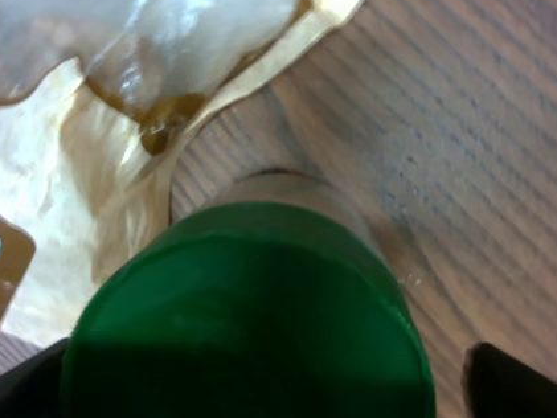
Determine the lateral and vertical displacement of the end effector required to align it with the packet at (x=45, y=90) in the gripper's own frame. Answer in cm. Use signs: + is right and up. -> [-6.4, 5.2]
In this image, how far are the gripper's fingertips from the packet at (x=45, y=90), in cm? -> 9.3
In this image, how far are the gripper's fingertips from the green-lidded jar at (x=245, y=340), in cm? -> 2.9
